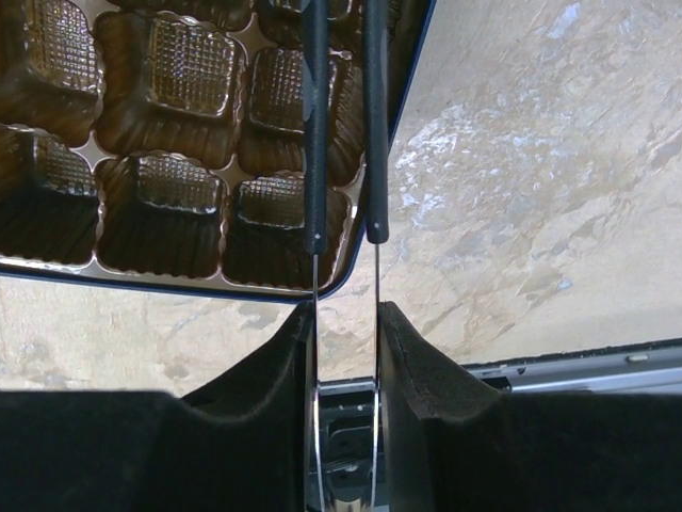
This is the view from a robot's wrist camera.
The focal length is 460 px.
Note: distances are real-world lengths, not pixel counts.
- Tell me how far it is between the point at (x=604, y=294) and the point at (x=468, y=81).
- 17.4 centimetres.
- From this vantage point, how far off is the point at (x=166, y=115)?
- 18.4 centimetres.
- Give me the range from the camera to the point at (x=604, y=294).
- 29.0 centimetres.
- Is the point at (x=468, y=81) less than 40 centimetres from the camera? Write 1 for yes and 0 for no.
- 1
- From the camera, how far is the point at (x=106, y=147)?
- 14.6 centimetres.
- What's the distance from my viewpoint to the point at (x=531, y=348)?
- 30.9 centimetres.
